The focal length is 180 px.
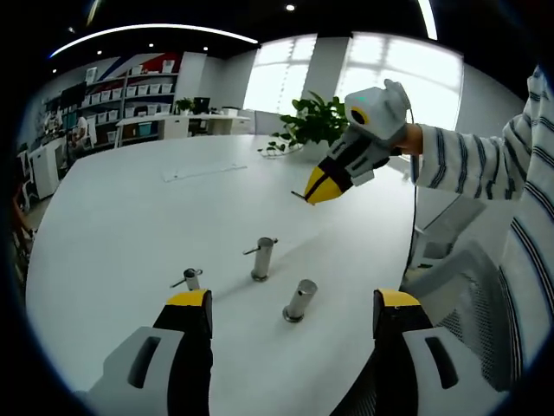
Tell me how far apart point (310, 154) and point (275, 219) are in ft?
2.008

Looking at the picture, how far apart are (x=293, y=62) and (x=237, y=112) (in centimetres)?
158.8

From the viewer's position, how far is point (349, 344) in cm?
17.6

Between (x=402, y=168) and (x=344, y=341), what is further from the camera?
(x=402, y=168)

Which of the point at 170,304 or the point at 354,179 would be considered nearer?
the point at 170,304

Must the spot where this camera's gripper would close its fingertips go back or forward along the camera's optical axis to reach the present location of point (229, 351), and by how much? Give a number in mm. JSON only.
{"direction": "forward", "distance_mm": 29}

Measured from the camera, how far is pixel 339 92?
2198 mm

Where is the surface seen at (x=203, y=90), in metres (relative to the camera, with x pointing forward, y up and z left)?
(4.044, 3.537, 2.480)

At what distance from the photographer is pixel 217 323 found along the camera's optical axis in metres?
0.169

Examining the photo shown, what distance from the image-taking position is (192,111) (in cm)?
278.3

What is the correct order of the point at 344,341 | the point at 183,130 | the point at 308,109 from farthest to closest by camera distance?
1. the point at 183,130
2. the point at 308,109
3. the point at 344,341

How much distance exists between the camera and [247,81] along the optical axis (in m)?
3.501

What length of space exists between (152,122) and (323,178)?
503.5 cm

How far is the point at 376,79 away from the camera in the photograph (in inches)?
70.06

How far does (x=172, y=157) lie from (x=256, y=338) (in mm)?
680

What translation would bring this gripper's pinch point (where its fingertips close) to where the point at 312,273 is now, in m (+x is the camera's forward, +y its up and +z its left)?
(0.159, -0.037, -0.034)

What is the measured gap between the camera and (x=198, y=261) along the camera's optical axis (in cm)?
24.0

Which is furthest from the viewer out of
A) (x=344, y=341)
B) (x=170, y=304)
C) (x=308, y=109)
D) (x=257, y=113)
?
(x=257, y=113)

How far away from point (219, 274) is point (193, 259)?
49 millimetres

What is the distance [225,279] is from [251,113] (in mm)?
4117

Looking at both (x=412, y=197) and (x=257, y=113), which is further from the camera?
(x=257, y=113)

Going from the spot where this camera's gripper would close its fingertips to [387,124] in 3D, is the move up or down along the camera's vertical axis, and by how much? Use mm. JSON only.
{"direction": "up", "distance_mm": 156}

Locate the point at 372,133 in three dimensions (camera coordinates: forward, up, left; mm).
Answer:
(200, 99, -106)

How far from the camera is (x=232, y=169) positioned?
0.574 metres

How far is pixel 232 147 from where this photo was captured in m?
0.831

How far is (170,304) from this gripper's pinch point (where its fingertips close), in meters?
0.079

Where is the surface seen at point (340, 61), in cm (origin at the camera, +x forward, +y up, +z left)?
(196.8, 223.7, -76.8)
